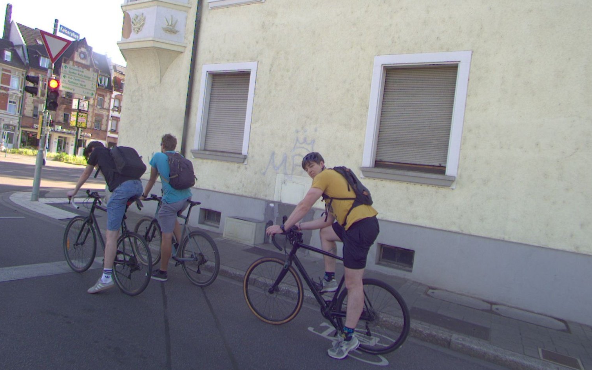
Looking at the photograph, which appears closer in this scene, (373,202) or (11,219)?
(373,202)

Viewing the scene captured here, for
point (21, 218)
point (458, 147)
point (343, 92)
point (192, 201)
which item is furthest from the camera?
point (21, 218)

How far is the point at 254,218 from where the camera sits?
7866 millimetres

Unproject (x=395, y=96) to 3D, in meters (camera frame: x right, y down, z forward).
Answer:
(1.74, -1.49, 6.86)

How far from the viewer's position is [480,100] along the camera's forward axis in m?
6.14

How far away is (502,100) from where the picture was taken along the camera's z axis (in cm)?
599

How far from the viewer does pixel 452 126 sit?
631 cm

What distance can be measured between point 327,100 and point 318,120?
1.30 ft

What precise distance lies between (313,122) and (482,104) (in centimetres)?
284

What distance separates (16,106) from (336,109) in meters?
60.1

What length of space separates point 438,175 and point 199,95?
5.42 metres

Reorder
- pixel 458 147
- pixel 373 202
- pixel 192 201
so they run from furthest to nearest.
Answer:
pixel 458 147 > pixel 192 201 > pixel 373 202

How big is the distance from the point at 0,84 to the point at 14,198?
5260cm

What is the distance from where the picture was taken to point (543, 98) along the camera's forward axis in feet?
19.0

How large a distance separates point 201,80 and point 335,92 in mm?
3379

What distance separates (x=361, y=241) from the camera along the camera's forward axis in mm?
3543

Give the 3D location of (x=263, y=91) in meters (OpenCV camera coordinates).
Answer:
(-0.68, -1.86, 7.93)

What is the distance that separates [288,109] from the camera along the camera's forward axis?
7.67 meters

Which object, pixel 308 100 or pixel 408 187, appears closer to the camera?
pixel 408 187

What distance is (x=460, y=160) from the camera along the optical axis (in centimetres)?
623

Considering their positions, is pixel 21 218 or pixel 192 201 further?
pixel 21 218

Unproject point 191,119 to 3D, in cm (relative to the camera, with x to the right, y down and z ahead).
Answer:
(-243, -147, 882)

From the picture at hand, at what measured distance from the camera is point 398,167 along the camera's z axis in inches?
270
